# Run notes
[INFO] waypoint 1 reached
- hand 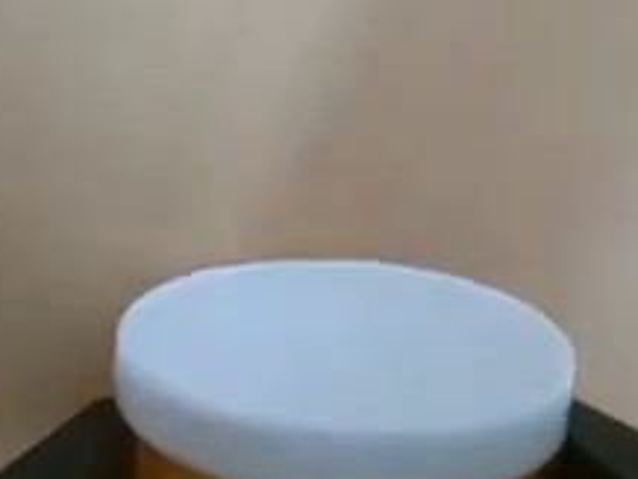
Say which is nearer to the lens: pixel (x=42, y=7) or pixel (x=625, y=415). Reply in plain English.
Pixel (x=42, y=7), I think.

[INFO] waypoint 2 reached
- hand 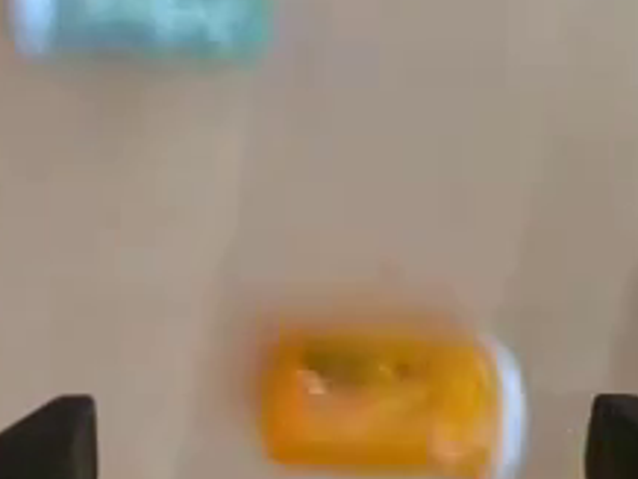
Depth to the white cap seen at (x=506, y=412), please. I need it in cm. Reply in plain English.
Maybe 28.7 cm.

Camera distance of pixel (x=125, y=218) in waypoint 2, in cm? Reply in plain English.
It's 26.2 cm away.

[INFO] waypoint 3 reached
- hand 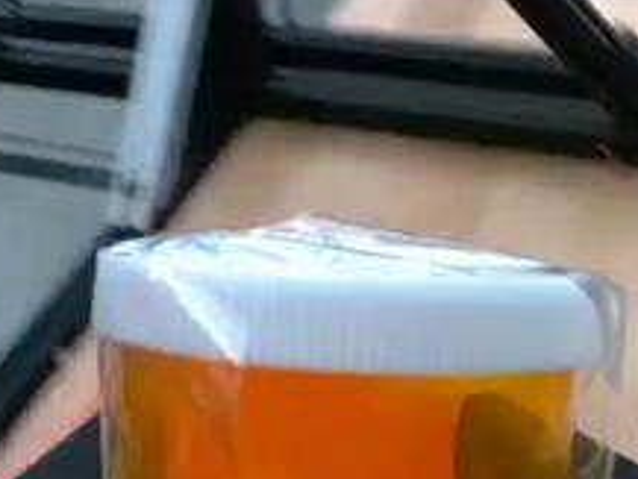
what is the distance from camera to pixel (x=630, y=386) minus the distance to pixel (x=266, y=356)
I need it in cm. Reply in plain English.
Looks like 29.3 cm.

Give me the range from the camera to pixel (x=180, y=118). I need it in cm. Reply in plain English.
Roughly 49.1 cm.

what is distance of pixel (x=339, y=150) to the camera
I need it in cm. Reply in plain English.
I'd say 50.3 cm.

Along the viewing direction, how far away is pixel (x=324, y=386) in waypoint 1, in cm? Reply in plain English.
The depth is 8.0 cm.

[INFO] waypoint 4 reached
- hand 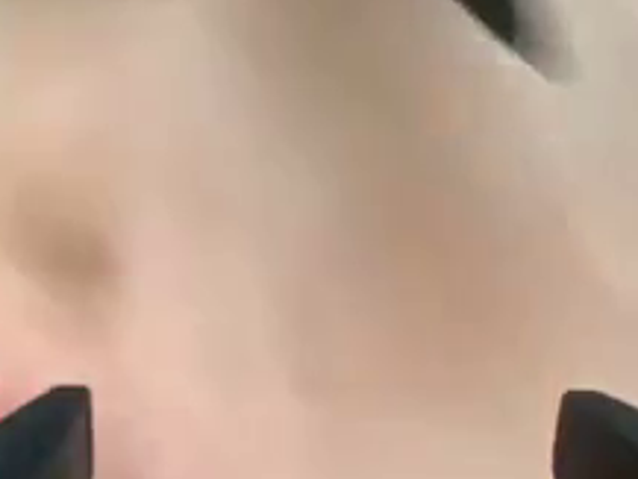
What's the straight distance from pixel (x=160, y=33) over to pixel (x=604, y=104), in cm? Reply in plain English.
Roughly 17.5 cm.

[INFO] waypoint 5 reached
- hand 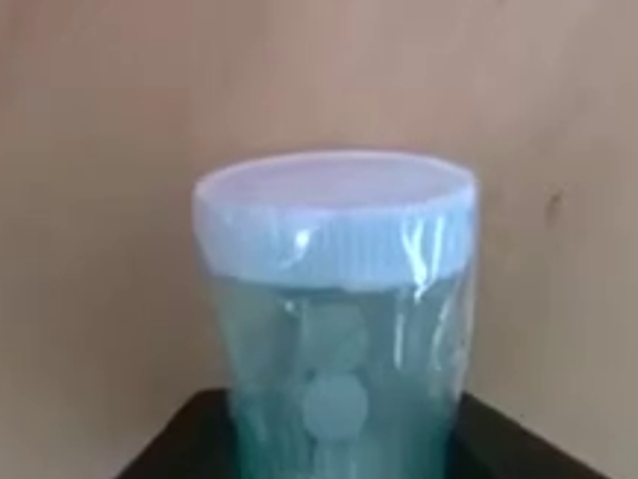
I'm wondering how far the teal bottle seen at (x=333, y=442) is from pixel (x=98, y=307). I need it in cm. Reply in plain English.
Around 2.9 cm, point to point.

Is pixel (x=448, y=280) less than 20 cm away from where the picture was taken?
yep

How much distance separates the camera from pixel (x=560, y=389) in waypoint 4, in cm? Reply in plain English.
I'd estimate 27.0 cm.

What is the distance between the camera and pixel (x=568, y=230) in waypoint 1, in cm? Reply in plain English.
Depth: 10.5 cm.

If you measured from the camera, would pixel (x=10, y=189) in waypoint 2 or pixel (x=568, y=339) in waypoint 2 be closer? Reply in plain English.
That would be pixel (x=10, y=189) in waypoint 2.

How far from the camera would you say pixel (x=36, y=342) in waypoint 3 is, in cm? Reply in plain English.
I'd estimate 40.1 cm.

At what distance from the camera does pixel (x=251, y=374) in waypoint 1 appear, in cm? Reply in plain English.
I'd estimate 8.0 cm.

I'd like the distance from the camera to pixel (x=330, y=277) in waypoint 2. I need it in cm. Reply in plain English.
Close to 28.6 cm.

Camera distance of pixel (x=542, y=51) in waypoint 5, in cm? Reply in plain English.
10.3 cm, roughly.

